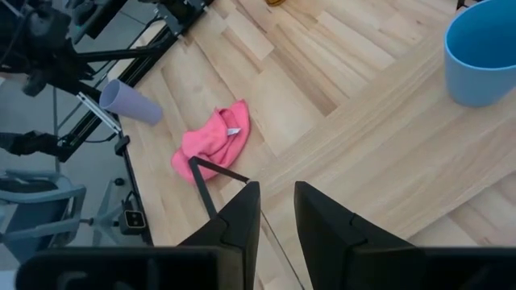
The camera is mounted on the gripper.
Operator: Compared with the jaws, is the light blue cup on the left or the right?
Robot: Right.
Operator: What's the image-vertical offset of the light blue cup from the gripper's line in the wrist camera, in centimetres?
Robot: 7.3 centimetres up.
Operator: Ignoring left-right and up-down, how far ahead of the fingers along the gripper's axis is the light blue cup, in centimetres?
Robot: 20.4 centimetres.
